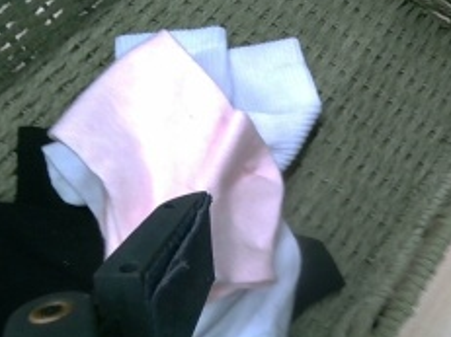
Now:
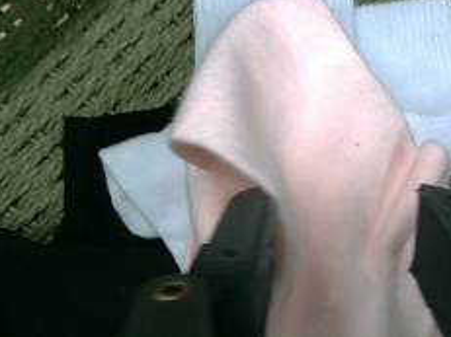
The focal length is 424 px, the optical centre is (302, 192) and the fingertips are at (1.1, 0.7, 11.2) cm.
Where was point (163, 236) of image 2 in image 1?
[88, 201]
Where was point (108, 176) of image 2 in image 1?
[48, 164]
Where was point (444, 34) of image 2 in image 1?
[294, 64]
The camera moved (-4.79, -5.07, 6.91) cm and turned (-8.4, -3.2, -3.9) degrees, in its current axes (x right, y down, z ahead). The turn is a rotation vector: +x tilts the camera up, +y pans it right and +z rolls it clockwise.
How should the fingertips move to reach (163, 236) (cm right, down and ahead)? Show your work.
In image 1: (88, 201)
Lens distortion: small
Without the rotation = (88, 201) rotated by (8.4, 3.2, 3.9) degrees = (117, 126)
Parallax in y = 126 − 236 = -110 px
Pixels from centre = 126 − 192 = -66 px
Depth = (focal length × move down − pixels from centre × move ahead) / parallax = (424 × (-5.07) − (-66) × 6.91) / (-110) = (-2149.68 − (-456.06)) / (-110) = -1693.62 / (-110) = 15.4 cm
Right of the camera = (x − centre x) × depth / focal length = (163 − 302) × 15.4 / 424 = -5.0 cm
Down from the camera = (y − centre y) × depth / focal length = (236 − 192) × 15.4 / 424 = 1.6 cm
From the fingertips = (right, down, depth) − fingertips = (-5.0, 1.6, 15.4) − (1.1, 0.7, 11.2) = (-6.1, 0.9, 4.2) cm
If I closed now, would that point be between the fingertips? no
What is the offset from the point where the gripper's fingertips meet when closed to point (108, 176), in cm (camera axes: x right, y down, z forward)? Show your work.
In image 1: (48, 164)
Lens distortion: small
Without the rotation = (48, 164) rotated by (8.4, 3.2, 3.9) degrees = (78, 86)
Parallax in y = 86 − 176 = -90 px
Pixels from centre = 86 − 192 = -106 px
Depth = (focal length × move down − pixels from centre × move ahead) / parallax = (424 × (-5.07) − (-106) × 6.91) / (-90) = (-2149.68 − (-732.46)) / (-90) = -1417.22 / (-90) = 15.7 cm
Right of the camera = (x − centre x) × depth / focal length = (108 − 302) × 15.7 / 424 = -7.2 cm
Down from the camera = (y − centre y) × depth / focal length = (176 − 192) × 15.7 / 424 = -0.6 cm
From the fingertips = (right, down, depth) − fingertips = (-7.2, -0.6, 15.7) − (1.1, 0.7, 11.2) = (-8.3, -1.3, 4.5) cm
If I closed now, would that point be between the fingertips? no
